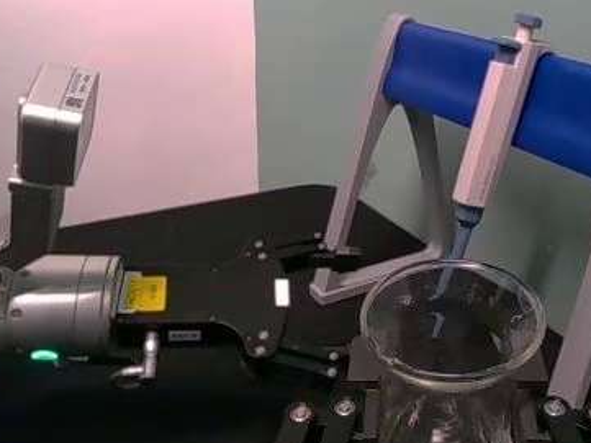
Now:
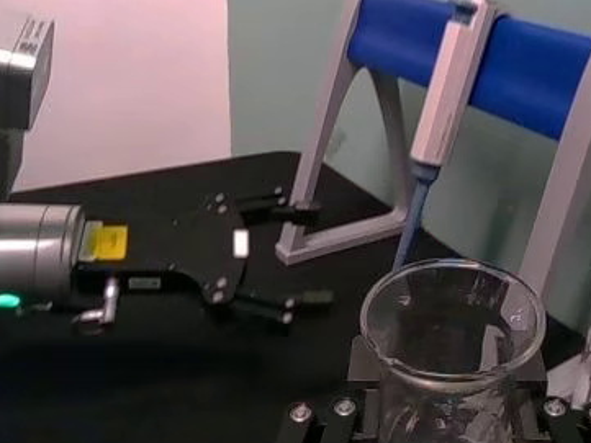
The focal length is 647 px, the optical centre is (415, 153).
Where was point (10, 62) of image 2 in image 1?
[57, 119]
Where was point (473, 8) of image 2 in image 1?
[517, 47]
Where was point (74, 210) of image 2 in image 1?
[113, 260]
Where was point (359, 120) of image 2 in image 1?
[390, 153]
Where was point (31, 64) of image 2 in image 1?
[78, 119]
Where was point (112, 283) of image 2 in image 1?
[151, 337]
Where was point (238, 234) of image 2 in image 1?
[278, 283]
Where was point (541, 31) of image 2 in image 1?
[587, 71]
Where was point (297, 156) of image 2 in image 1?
[329, 191]
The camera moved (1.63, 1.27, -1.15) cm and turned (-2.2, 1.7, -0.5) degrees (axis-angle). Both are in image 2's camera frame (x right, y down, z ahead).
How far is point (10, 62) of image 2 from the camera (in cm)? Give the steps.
In image 1: (57, 119)
Lens distortion: small
Corrected for the turn = (57, 119) rotated by (2.2, -1.7, 0.5) degrees = (31, 90)
Disparity in y = 90 - 62 = 28 px
Pixels from centre = 90 - 153 = -63 px
Depth = (focal length × move down - pixels from centre × move ahead) / disparity = (647 × 1.27 - (-63) × (-1.15)) / 28 = (821.69 - 72.45) / 28 = 749.24 / 28 = 26.8 cm
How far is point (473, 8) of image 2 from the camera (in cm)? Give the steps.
In image 1: (517, 47)
Lens distortion: small
Corrected for the turn = (517, 47) rotated by (2.2, -1.7, 0.5) degrees = (499, 23)
Disparity in x = 499 - 473 = 26 px
Pixels from centre = 499 - 415 = 84 px
Depth = (focal length × move right - pixels from centre × move ahead) / disparity = (647 × 1.63 - 84 × (-1.15)) / 26 = (1054.61 - (-96.6)) / 26 = 1151.21 / 26 = 44.3 cm
